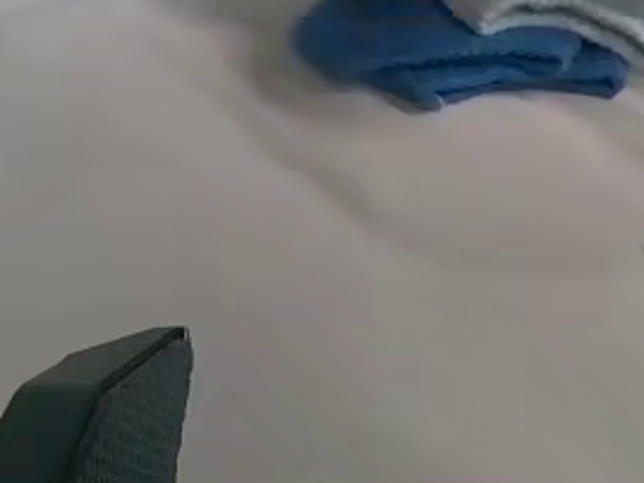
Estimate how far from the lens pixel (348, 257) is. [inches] Around 9.1 in
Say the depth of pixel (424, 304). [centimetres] Around 22.1 cm
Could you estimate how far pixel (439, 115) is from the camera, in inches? Around 11.0 in
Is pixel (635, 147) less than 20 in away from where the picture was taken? Yes
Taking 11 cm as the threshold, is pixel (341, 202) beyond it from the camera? Yes
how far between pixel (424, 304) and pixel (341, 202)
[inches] Around 1.6 in
